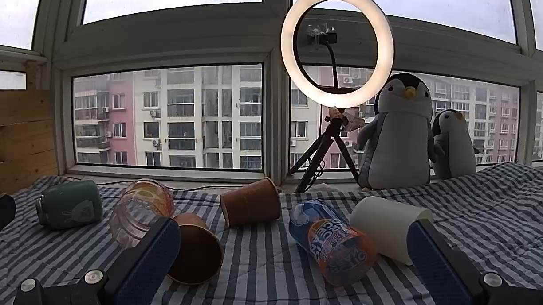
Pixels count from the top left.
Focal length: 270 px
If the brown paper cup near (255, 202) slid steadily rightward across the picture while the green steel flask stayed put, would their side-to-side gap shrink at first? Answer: No.
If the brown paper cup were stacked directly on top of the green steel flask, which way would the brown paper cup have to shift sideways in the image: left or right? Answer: Left.
